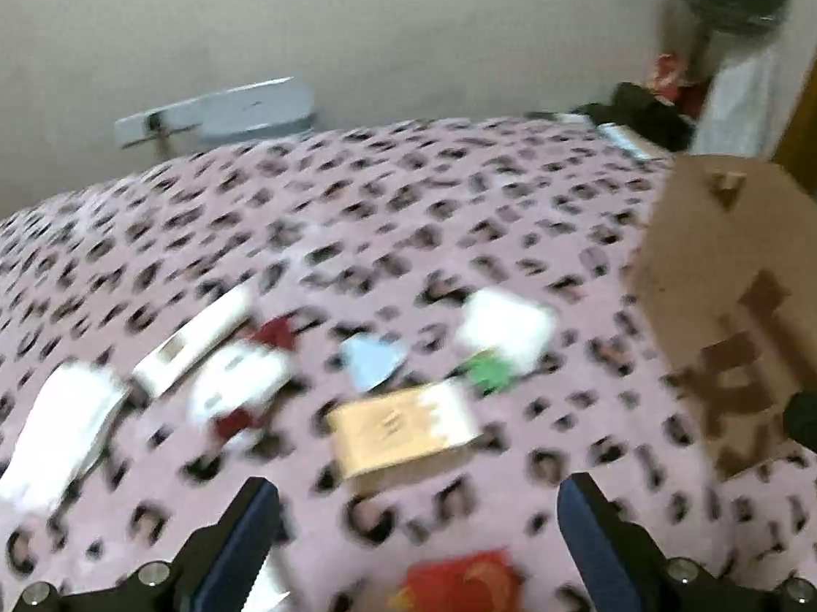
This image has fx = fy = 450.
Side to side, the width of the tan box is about six centimetres.
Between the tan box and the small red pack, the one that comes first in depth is the small red pack.
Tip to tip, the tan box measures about nine centimetres.
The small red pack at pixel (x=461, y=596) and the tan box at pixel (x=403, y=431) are ten centimetres apart.
